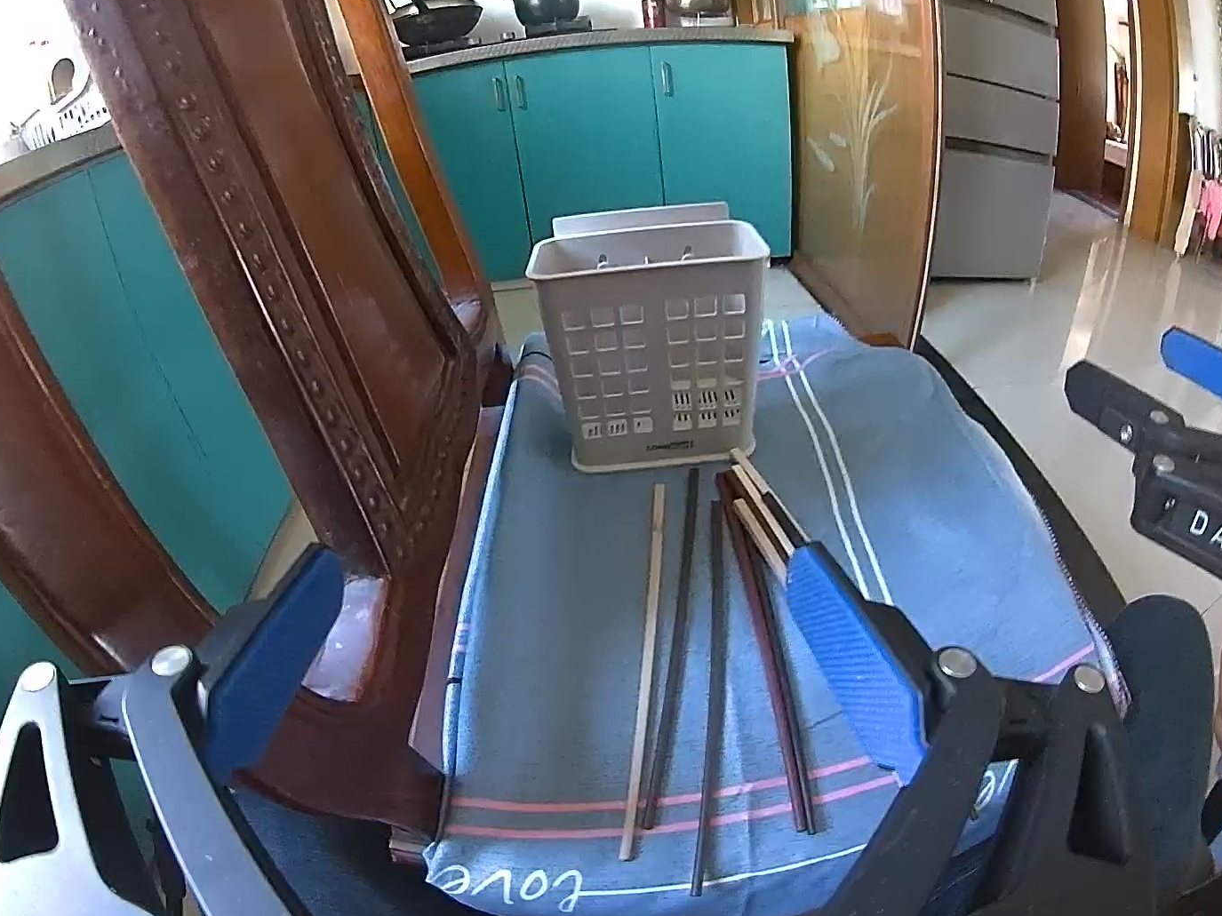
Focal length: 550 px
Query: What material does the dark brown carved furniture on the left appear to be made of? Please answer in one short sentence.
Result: It appears to be made of polished wood.
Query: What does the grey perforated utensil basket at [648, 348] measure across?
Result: 13.3 centimetres.
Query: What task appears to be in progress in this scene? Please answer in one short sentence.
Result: Chopsticks appear to be being gathered for placement in a holder.
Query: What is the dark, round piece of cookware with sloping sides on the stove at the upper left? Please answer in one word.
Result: Wok
